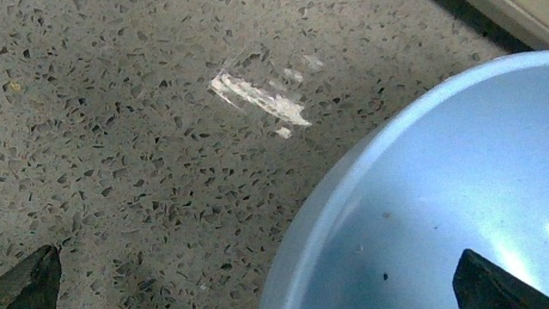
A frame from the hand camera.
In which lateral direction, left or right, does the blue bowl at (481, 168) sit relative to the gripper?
right
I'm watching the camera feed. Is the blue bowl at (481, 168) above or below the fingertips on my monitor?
above
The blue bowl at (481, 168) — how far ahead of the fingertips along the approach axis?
approximately 36mm
